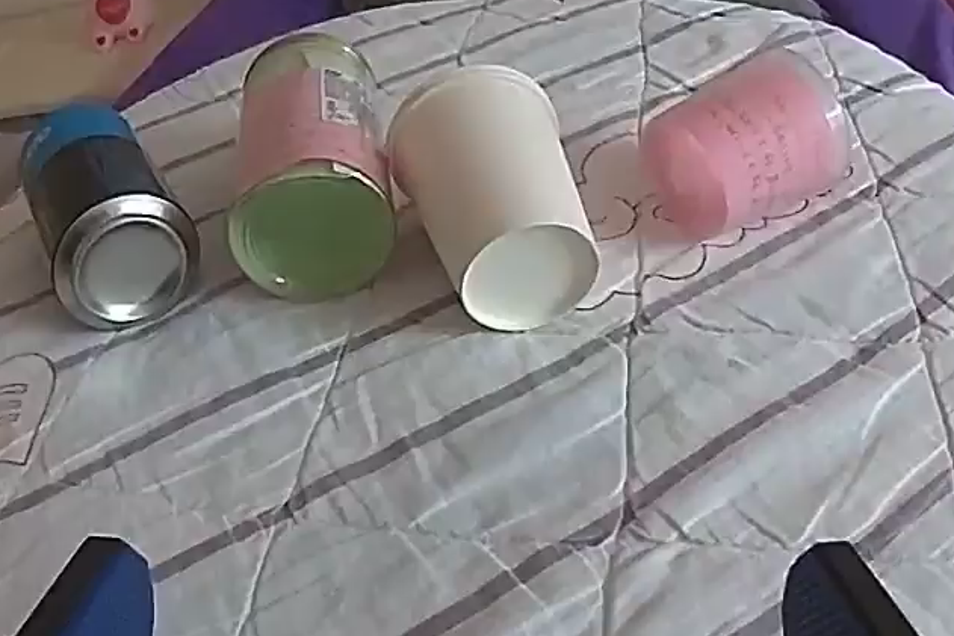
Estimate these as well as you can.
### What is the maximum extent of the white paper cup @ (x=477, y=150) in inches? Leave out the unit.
4.2

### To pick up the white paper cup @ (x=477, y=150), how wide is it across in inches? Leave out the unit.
2.3

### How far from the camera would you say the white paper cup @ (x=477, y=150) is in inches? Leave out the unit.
13.8

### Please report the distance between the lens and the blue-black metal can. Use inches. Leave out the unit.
14.1

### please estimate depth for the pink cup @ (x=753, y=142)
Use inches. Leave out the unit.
13.8

